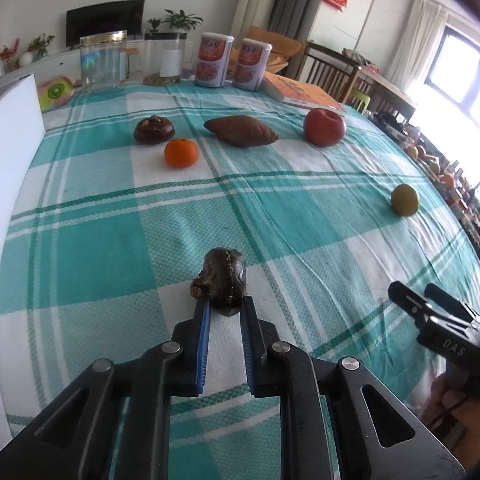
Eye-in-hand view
Quick one: is the dark wrinkled fruit seen at column 225, row 281 under 0.011 m wide?
Answer: No.
Give me the range from the camera to the tangerine seen at column 181, row 152. Measure in m.
Answer: Approx. 0.202 m.
depth check: the dark wrinkled fruit seen at column 225, row 281 vs the checked counter seen at column 300, row 229, which is farther
Answer: The checked counter.
